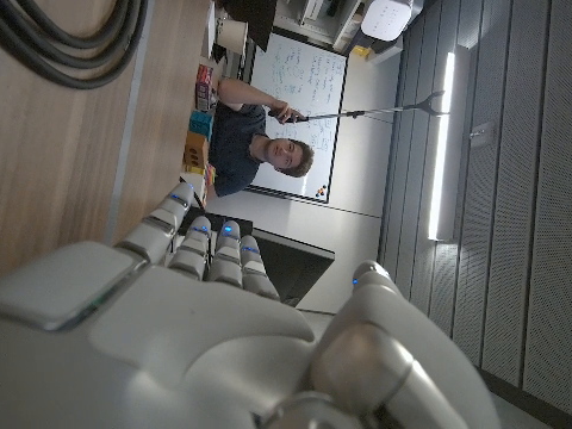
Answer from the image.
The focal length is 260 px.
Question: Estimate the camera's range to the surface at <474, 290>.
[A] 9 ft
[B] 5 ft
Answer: B

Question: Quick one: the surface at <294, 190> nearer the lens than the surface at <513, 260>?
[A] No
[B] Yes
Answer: A

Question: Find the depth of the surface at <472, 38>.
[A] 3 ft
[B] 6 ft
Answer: B

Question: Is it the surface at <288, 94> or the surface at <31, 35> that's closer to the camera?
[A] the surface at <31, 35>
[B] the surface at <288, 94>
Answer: A

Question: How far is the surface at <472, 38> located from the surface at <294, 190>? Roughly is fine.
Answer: 5 ft

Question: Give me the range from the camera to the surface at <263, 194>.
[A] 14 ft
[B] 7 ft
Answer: B

